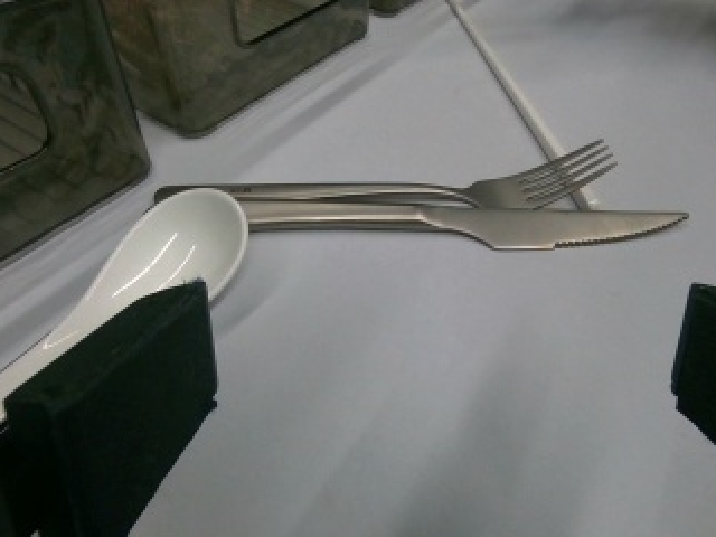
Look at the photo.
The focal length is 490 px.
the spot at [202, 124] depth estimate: 9.0 inches
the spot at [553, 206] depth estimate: 8.6 inches
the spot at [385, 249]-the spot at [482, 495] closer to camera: the spot at [482, 495]
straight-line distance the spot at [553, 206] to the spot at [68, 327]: 7.8 inches
